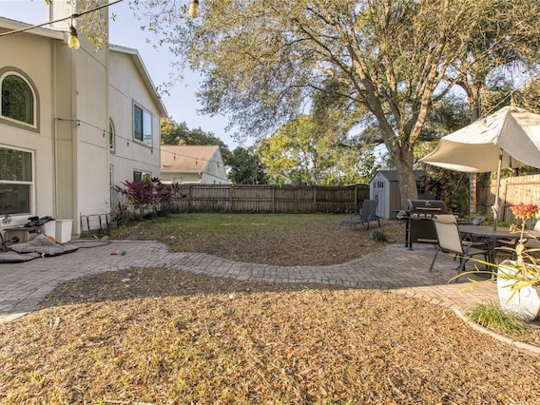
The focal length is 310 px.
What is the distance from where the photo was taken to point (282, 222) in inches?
503

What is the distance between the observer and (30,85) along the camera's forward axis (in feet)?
23.2

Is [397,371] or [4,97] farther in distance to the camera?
[4,97]

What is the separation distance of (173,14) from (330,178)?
1818 centimetres

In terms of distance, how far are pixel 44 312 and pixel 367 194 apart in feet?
54.9

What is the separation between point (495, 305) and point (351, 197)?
1493 centimetres

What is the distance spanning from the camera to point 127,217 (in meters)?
10.2

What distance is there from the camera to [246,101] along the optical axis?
1008 centimetres

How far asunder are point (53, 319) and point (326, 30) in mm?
9109

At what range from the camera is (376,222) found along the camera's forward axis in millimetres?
12730

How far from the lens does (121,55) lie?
11.0 meters

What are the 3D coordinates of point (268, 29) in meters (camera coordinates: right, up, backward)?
(-0.04, 4.28, -7.69)

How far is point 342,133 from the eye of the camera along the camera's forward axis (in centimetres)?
1365

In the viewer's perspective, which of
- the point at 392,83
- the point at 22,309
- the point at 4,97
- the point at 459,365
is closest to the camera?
the point at 459,365

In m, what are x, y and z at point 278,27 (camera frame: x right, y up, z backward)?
(0.19, 4.35, -7.69)

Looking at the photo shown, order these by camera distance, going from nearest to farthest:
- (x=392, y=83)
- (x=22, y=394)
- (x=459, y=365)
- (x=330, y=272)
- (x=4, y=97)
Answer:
(x=22, y=394) → (x=459, y=365) → (x=330, y=272) → (x=4, y=97) → (x=392, y=83)

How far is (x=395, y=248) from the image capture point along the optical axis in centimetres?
726

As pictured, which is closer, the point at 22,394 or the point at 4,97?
the point at 22,394

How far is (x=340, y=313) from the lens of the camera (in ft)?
10.7

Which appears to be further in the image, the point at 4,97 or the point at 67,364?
the point at 4,97

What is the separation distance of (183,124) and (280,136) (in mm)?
20199

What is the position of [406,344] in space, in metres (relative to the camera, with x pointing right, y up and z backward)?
(1.14, -1.19, -2.63)

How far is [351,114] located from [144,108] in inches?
340
